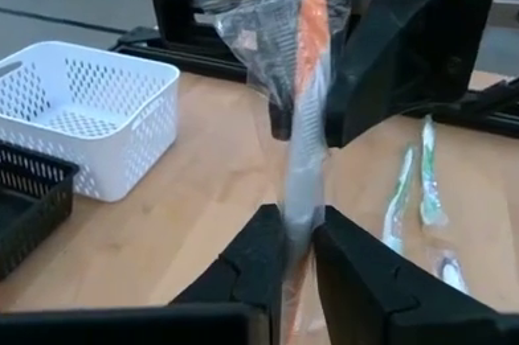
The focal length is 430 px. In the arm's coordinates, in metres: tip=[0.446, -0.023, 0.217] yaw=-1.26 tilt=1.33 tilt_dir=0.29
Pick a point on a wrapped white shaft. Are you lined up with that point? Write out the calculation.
Wrapped white shaft: at (297, 189)
Going straight down, the gripper lands at: (297, 220)
Error right in the picture: about -0.003 m
Error up in the picture: about -0.007 m (as if seen from straight overhead; perspective puts the point's pixel above the landing spot)
Picture right, in the arm's axes = (cos(yaw), sin(yaw)) = (cos(-1.26), sin(-1.26)) = (0.306, -0.952)
Picture up, in the arm's axes = (-sin(yaw), cos(yaw)) = (0.952, 0.306)
Move = error right * picture right + error up * picture up = -0.003 * (0.306, -0.952) + (-0.007) * (0.952, 0.306) = (-0.008, 0.001) m
Target = tip + move = (0.446, -0.023) + (-0.008, 0.001) = (0.438, -0.022) m
Length of the move = sqrt((-0.008)^2 + 0.001^2) = 0.008 m
Lined up (within 0.02 m)? 0.008 < 0.02, so yes
